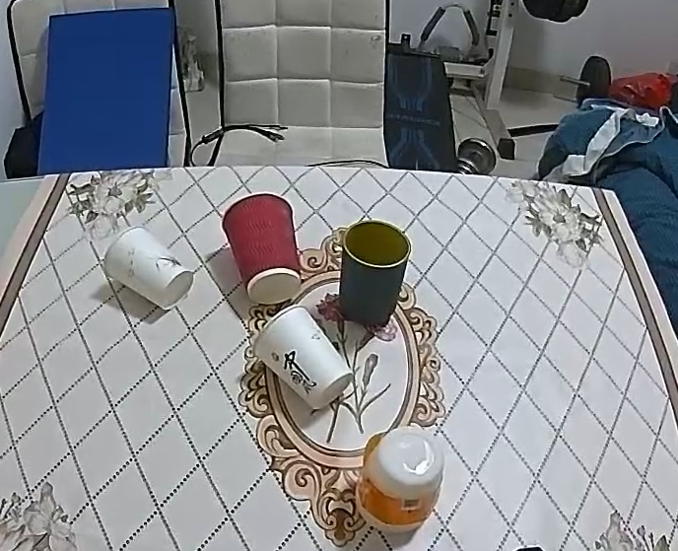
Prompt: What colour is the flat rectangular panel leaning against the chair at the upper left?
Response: The panel is blue.

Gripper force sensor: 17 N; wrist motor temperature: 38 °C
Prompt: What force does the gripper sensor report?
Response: The gripper force sensor reports 17 N.

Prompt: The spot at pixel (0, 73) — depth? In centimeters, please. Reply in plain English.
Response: The depth is 122.5 centimetres.

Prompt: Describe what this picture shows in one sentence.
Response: Several cups and an orange-and-white container sit on a table with a patterned cloth, with pale padded chairs and some exercise equipment behind it.

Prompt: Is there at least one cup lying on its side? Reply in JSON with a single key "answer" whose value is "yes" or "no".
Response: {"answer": "yes"}

